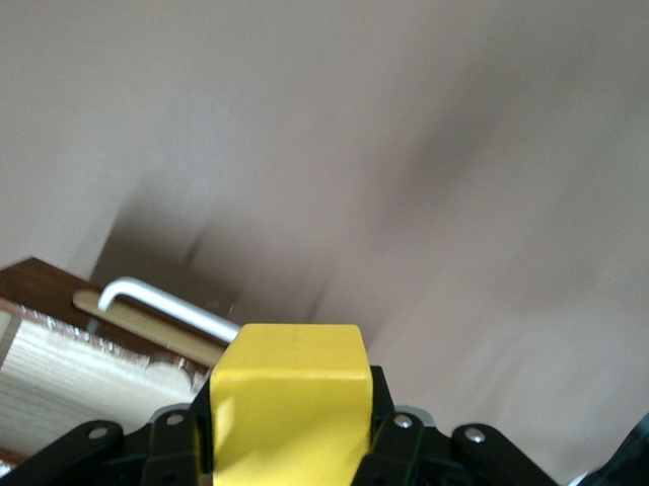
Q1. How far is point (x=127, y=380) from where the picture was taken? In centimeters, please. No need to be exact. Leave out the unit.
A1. 39

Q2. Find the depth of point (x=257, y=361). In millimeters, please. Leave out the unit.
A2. 137

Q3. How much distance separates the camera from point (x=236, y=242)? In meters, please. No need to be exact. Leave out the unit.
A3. 0.49

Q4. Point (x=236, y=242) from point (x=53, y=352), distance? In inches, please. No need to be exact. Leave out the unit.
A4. 9

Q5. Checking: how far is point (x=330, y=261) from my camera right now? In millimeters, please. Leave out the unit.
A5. 502

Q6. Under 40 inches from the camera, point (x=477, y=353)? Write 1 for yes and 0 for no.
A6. 1

